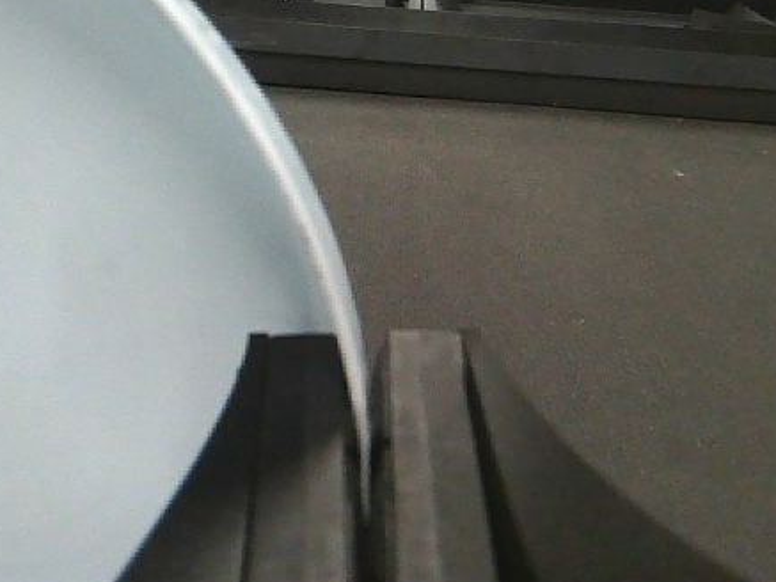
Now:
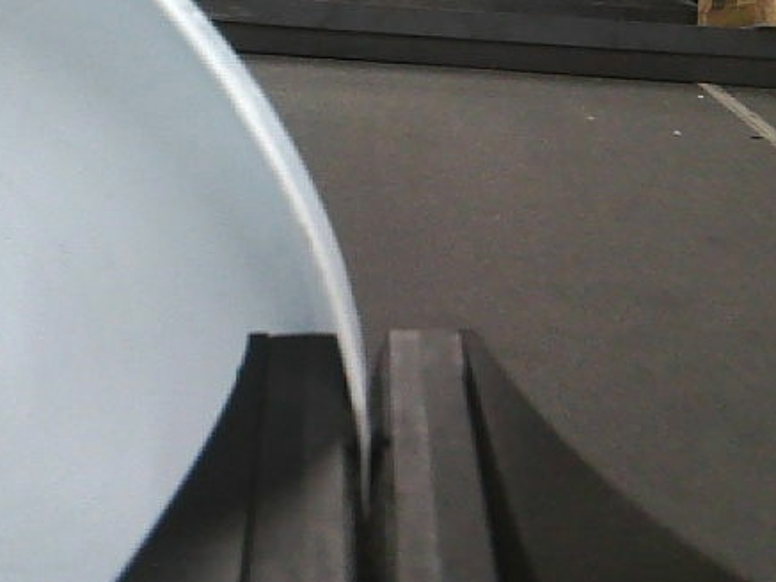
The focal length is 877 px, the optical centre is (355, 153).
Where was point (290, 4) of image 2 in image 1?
[324, 30]
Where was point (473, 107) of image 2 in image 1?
[536, 155]
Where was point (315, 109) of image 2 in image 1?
[351, 157]
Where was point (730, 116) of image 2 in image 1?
out of view
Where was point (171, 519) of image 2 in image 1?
on the gripper
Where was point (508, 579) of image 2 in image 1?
on the gripper
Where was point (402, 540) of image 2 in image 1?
on the gripper
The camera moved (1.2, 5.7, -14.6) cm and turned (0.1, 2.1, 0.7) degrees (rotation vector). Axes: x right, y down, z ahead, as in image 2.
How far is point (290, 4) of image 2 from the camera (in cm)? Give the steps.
In image 1: (324, 30)
Lens distortion: small
Without the rotation = (324, 30) rotated by (-0.1, -2.1, -0.7) degrees = (290, 32)
Parallax in y = 32 - 4 = 28 px
Pixels from centre = 32 - 153 = -121 px
Depth = (focal length * move down - pixels from centre * move ahead) / parallax = (877 * 5.7 - (-121) * (-14.6)) / 28 = (4998.9 - 1766.6) / 28 = 3232.3 / 28 = 115.4 cm
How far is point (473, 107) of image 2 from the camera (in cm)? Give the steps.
In image 1: (536, 155)
Lens distortion: small
Without the rotation = (536, 155) rotated by (-0.1, -2.1, -0.7) degrees = (503, 155)
Parallax in y = 155 - 107 = 48 px
Pixels from centre = 155 - 153 = 2 px
Depth = (focal length * move down - pixels from centre * move ahead) / parallax = (877 * 5.7 - 2 * (-14.6)) / 48 = (4998.9 - (-29.2)) / 48 = 5028.1 / 48 = 104.8 cm
